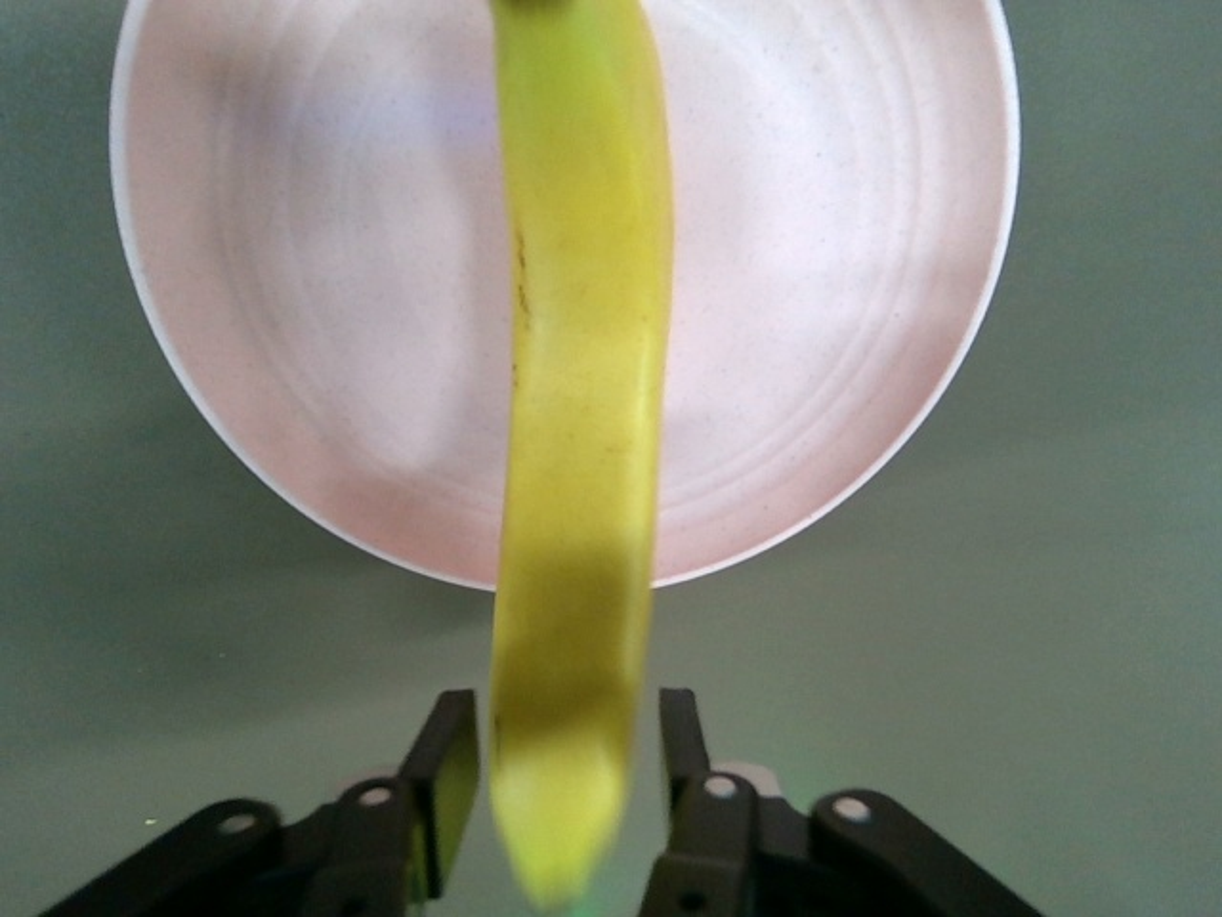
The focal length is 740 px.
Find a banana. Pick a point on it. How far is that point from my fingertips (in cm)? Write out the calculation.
Where the fingertips would meet: at (567, 730), depth ≈ 16.4 cm
Banana: at (579, 75), depth ≈ 11.7 cm
Ahead = object depth − fingertip depth = 11.7 − 16.4 = -4.7 cm
Right of the fingertips ≈ 0.5 cm
Down from the fingertips ≈ -12.1 cm
Straight-line distance = √(ahead² + right² + down²) = √((-4.7)² + 0.5² + (-12.1)²) = 13.0 cm
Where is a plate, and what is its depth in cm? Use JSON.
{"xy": [308, 153], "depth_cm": 16.0}
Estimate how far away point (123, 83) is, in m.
0.137
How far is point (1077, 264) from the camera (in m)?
0.203
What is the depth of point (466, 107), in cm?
16.0
